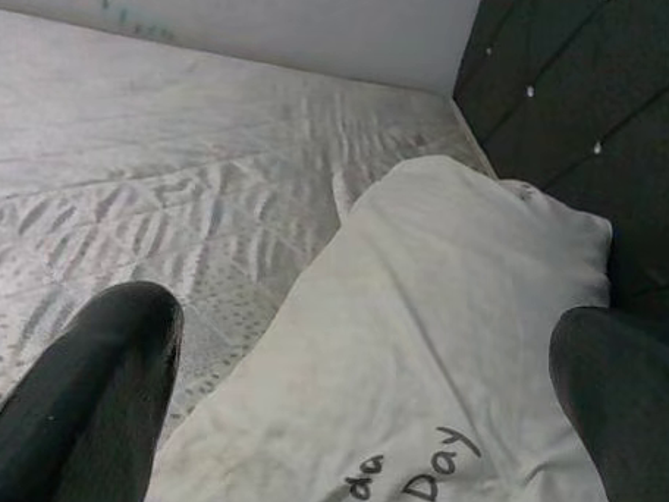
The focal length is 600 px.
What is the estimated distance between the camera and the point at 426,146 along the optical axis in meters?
1.21

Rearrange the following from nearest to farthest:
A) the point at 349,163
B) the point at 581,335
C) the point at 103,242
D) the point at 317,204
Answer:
the point at 581,335
the point at 103,242
the point at 317,204
the point at 349,163

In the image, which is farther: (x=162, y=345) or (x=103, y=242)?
(x=103, y=242)

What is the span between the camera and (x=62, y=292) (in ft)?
2.11

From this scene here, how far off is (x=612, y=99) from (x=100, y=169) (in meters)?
0.73

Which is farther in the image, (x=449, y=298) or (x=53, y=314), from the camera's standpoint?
(x=53, y=314)

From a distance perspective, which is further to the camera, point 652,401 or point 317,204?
point 317,204

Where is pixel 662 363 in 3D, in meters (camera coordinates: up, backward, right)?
(-0.014, -0.076, 0.042)

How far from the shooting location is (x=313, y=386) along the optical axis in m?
0.44

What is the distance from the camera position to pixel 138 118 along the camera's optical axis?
1.06m

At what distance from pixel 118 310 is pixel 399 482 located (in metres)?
0.34

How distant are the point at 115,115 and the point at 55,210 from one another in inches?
12.97

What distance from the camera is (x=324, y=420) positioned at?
0.42 meters

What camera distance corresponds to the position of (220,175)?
0.94 meters

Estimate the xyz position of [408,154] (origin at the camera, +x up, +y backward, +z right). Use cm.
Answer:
(18.3, -116.1, 14.3)

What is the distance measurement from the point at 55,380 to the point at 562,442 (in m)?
0.41

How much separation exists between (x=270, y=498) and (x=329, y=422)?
0.07 metres

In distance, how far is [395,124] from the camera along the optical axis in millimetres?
1278

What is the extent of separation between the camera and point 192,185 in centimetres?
89.7

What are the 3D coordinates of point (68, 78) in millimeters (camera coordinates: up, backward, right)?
(323, -1138, -500)

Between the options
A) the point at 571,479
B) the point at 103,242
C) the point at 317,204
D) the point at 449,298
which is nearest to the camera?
the point at 571,479

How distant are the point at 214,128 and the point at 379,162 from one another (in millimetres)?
302

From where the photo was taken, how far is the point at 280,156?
1046 mm
